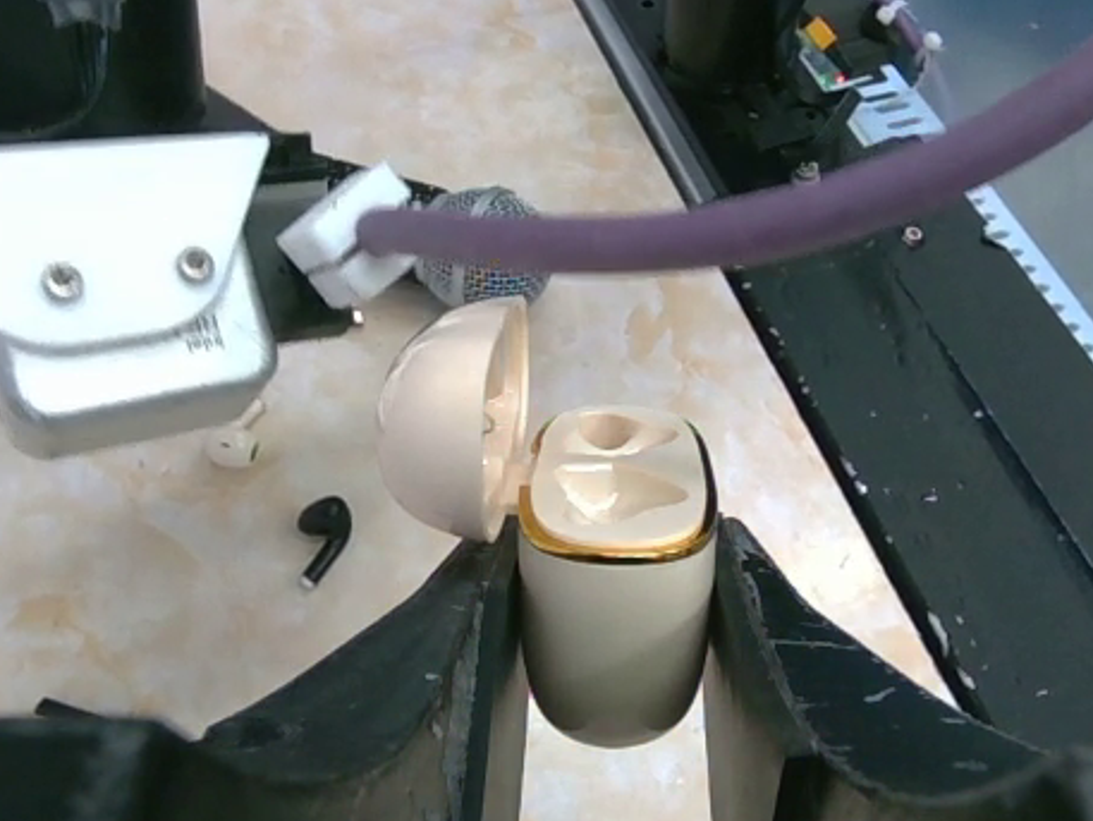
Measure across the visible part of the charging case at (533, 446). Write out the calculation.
True size ≈ 5.1 cm
Endpoints: (443, 316), (697, 684)
Size in the image = √((697 − 443)² + (684 − 316)²) = 447 px
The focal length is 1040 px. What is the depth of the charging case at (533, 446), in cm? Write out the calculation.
Depth = focal length × true size / size in the image = 1040 × 5.1 / 447 = 11.9 cm
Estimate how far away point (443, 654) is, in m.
0.092
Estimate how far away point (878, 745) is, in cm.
7.2
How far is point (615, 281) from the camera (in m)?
0.431
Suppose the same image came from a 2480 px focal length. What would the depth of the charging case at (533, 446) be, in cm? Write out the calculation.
Depth = focal length × true size / size in the image = 2480 × 5.1 / 447 = 28.3 cm
